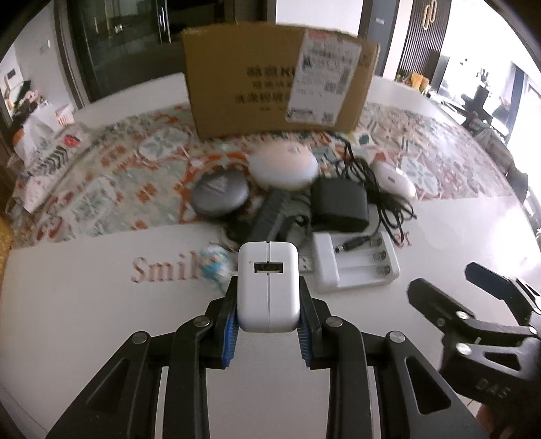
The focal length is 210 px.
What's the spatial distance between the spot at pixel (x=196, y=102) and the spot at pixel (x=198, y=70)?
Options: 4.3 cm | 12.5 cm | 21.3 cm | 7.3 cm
4.3 cm
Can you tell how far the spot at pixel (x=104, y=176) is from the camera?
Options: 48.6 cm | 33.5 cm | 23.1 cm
23.1 cm
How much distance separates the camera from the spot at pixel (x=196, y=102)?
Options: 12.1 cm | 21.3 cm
21.3 cm
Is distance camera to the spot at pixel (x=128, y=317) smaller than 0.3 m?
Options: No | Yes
Yes
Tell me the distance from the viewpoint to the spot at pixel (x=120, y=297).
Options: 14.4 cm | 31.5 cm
14.4 cm
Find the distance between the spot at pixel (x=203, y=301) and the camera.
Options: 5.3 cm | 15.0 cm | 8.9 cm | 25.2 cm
15.0 cm
